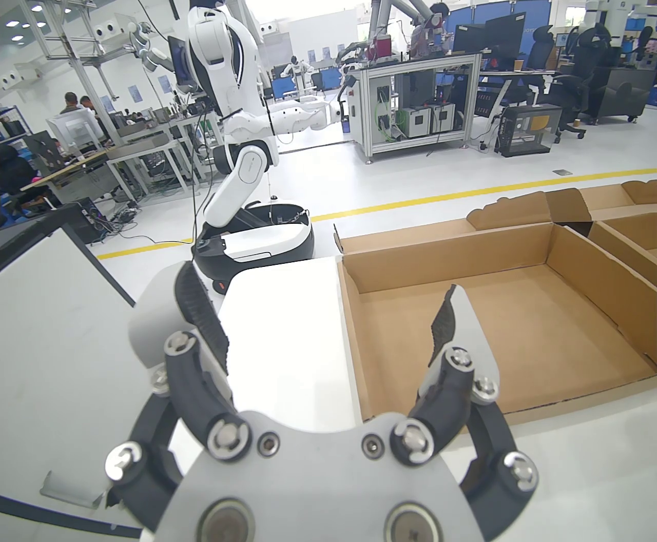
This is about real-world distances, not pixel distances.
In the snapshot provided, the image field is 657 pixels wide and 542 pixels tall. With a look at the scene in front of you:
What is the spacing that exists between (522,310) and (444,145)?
3330 millimetres

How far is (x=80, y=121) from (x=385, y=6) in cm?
394.7

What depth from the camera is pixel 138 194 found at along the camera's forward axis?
3.473m

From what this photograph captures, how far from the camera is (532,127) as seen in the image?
2338mm

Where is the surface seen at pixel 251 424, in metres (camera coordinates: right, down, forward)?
(-0.017, 0.037, 0.060)

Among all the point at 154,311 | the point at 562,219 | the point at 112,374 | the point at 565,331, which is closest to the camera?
the point at 154,311

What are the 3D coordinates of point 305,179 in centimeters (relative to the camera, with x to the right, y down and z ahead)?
(-16.9, -109.2, 281.6)

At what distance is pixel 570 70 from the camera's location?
252.7 centimetres

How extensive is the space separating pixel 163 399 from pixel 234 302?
351mm

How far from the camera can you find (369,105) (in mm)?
2589

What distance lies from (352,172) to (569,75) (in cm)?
289.8

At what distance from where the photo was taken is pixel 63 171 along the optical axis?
252.3 cm

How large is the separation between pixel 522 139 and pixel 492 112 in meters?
0.427

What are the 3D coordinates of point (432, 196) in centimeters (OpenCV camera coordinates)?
(95.6, -66.4, 206.7)

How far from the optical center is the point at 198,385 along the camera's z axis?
6.9 cm

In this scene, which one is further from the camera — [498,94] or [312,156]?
[312,156]

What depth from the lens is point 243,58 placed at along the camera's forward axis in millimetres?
939

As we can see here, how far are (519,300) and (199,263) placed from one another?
4.697 ft

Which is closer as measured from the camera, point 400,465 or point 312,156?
point 400,465

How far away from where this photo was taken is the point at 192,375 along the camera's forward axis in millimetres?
71

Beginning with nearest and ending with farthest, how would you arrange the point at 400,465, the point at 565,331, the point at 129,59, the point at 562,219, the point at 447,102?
the point at 400,465 → the point at 565,331 → the point at 562,219 → the point at 447,102 → the point at 129,59

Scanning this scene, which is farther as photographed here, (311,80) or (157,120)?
(311,80)

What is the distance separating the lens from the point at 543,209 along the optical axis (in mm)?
346
